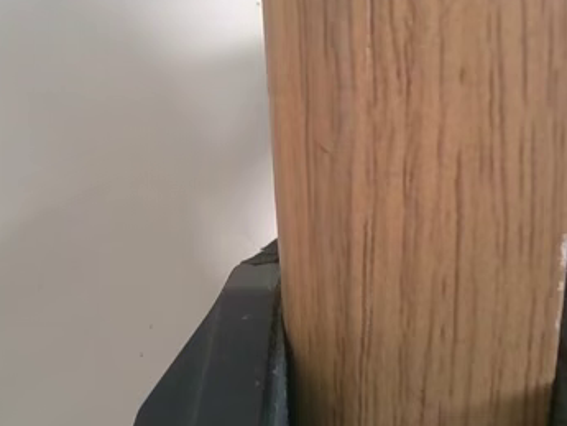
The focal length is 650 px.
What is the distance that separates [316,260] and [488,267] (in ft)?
0.054

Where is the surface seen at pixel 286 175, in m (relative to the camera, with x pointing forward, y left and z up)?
(0.064, 0.000, 0.004)

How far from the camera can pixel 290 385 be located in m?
0.071

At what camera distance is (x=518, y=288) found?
0.061 meters

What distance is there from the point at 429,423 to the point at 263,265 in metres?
0.028

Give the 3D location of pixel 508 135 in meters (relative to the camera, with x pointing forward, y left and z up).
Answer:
(0.057, -0.020, 0.007)

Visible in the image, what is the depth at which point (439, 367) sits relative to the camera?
0.063 metres

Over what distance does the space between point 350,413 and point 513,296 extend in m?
0.020

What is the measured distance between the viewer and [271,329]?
0.070 meters

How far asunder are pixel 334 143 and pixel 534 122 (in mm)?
18

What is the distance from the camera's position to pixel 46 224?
159mm

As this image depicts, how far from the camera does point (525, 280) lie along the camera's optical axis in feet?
0.198

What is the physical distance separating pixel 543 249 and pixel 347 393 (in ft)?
0.079

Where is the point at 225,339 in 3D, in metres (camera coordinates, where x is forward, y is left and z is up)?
(0.069, 0.006, -0.013)

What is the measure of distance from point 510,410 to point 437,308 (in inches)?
0.55

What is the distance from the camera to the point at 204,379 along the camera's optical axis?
2.55 inches

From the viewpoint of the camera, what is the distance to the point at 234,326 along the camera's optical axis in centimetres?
7.0

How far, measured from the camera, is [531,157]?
0.189 feet
